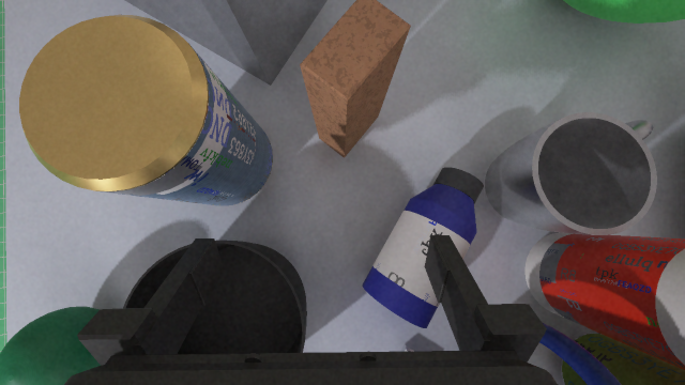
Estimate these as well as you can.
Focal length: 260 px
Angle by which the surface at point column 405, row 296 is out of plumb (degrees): 81
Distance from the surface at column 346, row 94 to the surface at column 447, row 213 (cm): 9.6
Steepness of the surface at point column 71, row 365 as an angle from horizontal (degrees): 51
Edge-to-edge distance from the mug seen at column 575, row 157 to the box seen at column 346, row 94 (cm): 9.2
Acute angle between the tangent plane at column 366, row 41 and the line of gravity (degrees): 90
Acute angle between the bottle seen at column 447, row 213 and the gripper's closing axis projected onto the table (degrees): 59
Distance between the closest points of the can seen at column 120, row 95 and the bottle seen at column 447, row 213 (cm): 10.0
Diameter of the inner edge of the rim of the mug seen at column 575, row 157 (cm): 6.4
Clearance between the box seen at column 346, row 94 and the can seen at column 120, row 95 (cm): 3.8
